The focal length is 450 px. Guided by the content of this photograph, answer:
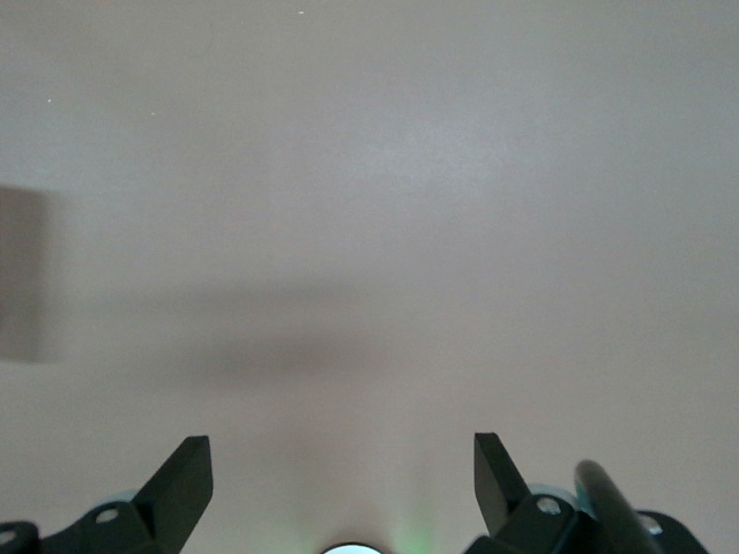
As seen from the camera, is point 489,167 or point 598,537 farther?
point 489,167

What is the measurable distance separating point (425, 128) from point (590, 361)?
41.4 centimetres

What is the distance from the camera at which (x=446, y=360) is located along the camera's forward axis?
2.144ft

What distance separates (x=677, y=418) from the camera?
2.190ft

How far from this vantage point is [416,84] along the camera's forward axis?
60.1 cm

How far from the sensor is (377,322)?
25.40 inches

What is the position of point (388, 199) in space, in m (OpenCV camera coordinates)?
(0.022, -0.111, 0.622)

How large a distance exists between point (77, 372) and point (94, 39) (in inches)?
18.34

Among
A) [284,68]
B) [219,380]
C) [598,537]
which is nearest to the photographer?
[598,537]

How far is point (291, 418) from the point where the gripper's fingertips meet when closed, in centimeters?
53.3

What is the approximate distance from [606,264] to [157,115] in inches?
26.00

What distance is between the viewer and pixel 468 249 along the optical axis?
2.073 ft

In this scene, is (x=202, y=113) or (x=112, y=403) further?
(x=112, y=403)

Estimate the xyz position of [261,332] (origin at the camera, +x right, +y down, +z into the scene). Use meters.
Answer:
(-0.160, 0.078, 0.647)

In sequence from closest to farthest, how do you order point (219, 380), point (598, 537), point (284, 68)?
point (598, 537), point (284, 68), point (219, 380)

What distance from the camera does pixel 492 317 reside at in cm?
64.5

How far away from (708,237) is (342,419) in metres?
0.59

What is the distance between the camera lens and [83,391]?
2.157ft

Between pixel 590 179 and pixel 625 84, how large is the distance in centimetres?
13.2

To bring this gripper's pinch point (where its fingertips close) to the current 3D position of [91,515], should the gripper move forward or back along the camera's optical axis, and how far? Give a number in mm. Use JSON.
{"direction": "back", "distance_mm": 62}

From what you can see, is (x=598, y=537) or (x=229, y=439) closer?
(x=598, y=537)

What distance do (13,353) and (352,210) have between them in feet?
1.77

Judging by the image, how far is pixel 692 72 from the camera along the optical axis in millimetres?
599

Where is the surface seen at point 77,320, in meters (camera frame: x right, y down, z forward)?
(-0.427, 0.060, 0.643)

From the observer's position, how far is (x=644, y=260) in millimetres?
635

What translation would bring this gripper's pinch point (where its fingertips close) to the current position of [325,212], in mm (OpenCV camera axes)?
(-55, -152, 460)

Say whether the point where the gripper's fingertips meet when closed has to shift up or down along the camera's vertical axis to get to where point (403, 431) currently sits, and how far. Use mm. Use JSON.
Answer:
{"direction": "down", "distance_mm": 168}
